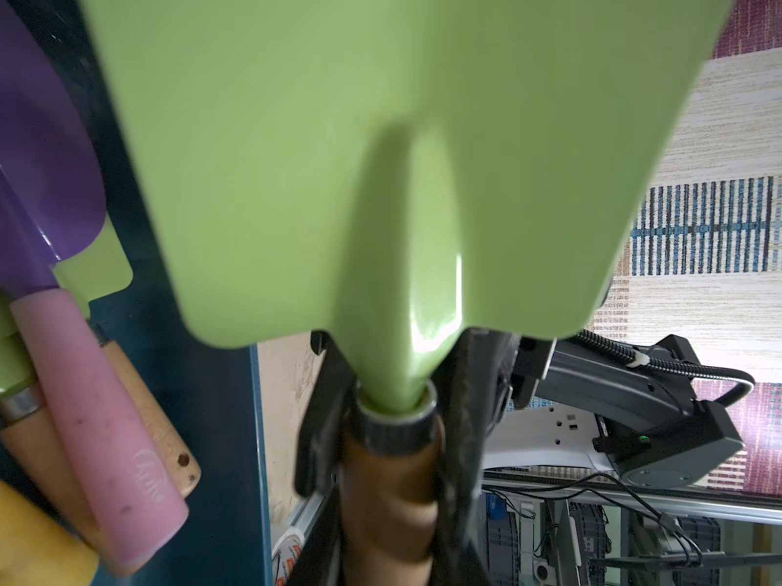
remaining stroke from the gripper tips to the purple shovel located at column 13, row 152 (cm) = 7.5
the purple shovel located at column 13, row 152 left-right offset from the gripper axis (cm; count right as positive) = -15.0
